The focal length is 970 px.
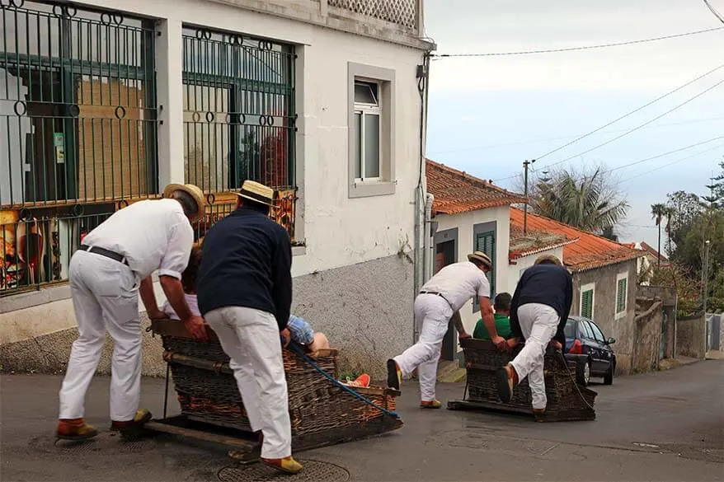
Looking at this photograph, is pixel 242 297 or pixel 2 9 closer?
pixel 242 297

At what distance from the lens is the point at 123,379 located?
656 centimetres

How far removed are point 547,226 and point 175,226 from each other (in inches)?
1141

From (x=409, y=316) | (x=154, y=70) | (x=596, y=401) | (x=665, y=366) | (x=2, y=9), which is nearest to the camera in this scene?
(x=2, y=9)

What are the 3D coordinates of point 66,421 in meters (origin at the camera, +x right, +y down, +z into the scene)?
(-1.96, 1.20, 6.43)

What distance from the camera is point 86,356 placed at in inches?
254

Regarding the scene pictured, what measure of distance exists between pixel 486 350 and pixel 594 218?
134 feet

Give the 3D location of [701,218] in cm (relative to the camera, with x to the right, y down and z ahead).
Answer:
(2367, -155, 6769)

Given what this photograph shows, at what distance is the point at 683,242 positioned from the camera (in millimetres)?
67375

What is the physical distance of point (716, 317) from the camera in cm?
4947

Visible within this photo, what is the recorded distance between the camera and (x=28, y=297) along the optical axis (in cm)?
952

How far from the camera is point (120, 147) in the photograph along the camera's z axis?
1100cm

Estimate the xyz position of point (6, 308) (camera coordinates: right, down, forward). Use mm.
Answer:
(-3387, 644, 9234)

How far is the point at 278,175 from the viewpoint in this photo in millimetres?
13859

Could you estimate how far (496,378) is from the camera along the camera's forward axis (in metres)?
9.57

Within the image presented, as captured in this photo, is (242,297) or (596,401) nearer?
(242,297)

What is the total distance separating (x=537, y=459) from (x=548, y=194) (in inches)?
1716

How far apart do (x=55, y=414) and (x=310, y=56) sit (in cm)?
782

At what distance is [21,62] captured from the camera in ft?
31.6

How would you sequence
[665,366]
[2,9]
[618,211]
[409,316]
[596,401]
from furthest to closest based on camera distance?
[618,211] > [665,366] > [409,316] > [596,401] > [2,9]

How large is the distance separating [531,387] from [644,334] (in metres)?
24.1

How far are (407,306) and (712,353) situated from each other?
3590 centimetres

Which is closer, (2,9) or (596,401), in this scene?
(2,9)
